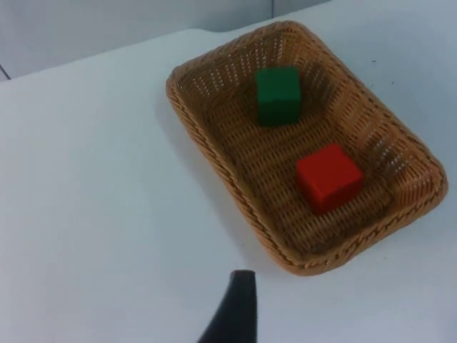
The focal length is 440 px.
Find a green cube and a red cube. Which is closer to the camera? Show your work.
Green cube: pixel (278, 83), depth ≈ 50.5 cm
Red cube: pixel (329, 178), depth ≈ 44.4 cm
Comparison: 44.4 < 50.5
Closer to the camera: red cube
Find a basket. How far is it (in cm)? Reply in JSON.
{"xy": [211, 88], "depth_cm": 55.1}
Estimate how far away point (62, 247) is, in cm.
49.0
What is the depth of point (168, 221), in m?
0.50
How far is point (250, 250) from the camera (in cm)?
47.6
